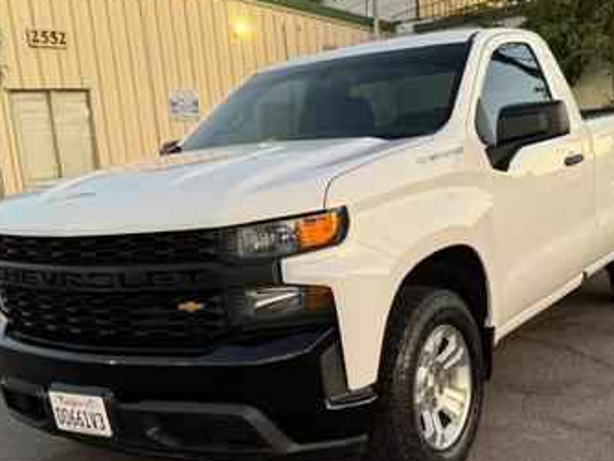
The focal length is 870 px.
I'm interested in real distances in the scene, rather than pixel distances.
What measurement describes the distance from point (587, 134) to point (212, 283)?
10.0ft

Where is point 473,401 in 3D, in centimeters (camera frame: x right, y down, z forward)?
(75, 77, 386)

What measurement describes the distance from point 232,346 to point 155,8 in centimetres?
1055

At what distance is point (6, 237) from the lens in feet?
12.4

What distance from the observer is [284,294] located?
121 inches

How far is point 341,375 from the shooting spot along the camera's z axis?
308 centimetres

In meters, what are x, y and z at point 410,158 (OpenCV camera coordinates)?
(0.43, -0.29, 3.60)

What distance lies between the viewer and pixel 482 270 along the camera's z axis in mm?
3980

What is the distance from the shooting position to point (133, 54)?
1262 cm

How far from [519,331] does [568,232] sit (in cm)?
135

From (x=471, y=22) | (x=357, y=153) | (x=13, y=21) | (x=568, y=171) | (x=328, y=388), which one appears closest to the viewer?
(x=328, y=388)

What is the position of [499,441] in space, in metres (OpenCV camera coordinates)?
(0.92, 1.01, 4.09)

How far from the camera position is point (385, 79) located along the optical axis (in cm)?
463

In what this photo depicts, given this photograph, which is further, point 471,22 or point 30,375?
point 471,22

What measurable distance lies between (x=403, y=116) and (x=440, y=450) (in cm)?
164

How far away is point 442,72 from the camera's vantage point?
4464mm

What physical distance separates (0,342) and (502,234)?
233 cm

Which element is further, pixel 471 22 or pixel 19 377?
pixel 471 22

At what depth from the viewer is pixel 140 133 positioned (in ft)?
41.9

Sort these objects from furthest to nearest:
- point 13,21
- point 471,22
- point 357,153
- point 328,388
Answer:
point 471,22 → point 13,21 → point 357,153 → point 328,388

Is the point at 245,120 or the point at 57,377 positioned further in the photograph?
the point at 245,120

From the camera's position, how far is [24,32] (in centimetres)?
1131

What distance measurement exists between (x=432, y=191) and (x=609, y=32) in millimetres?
11491
